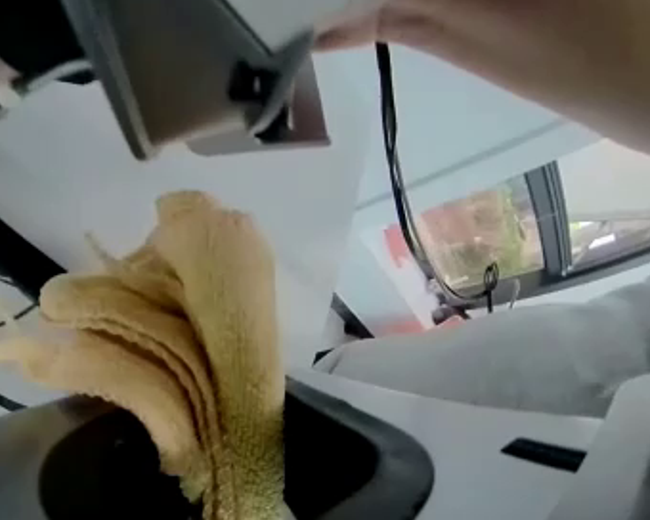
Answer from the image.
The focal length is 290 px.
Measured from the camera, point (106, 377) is 0.057 m away.
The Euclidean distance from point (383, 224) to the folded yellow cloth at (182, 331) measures 1.231 m.
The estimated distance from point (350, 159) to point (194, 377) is 0.315 m.
